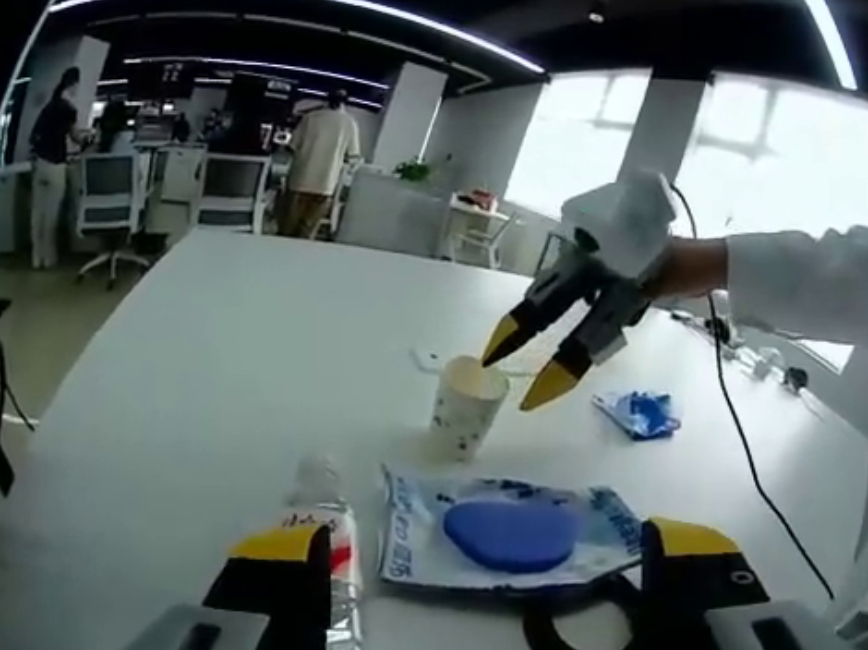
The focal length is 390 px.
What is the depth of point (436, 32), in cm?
358.6
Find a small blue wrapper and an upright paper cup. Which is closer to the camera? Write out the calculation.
Small blue wrapper: at (638, 412), depth ~ 55.3 cm
Upright paper cup: at (468, 407), depth ~ 33.1 cm
Comparison: 33.1 < 55.3
Answer: upright paper cup
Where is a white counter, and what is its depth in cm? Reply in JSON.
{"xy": [235, 361], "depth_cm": 37.6}
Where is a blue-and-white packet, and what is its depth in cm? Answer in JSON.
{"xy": [508, 532], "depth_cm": 27.7}
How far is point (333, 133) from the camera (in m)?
2.151
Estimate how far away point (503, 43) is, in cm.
334.8
